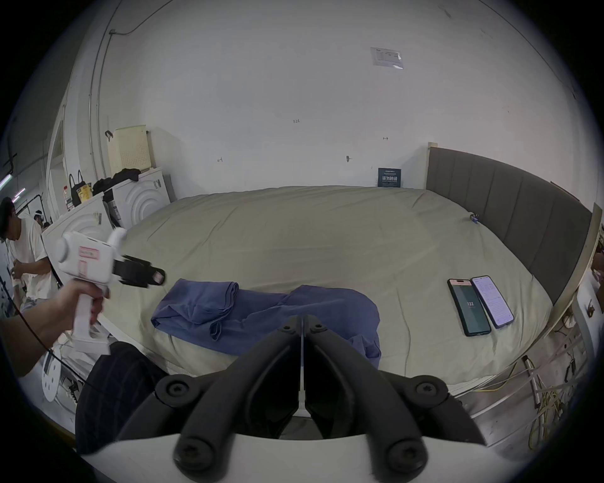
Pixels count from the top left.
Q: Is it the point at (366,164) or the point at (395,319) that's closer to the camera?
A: The point at (395,319)
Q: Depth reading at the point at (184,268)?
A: 467 mm
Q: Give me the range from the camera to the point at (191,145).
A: 1181 mm
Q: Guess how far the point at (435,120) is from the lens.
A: 843 mm
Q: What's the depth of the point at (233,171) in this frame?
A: 1272 mm
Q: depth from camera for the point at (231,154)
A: 1204 mm
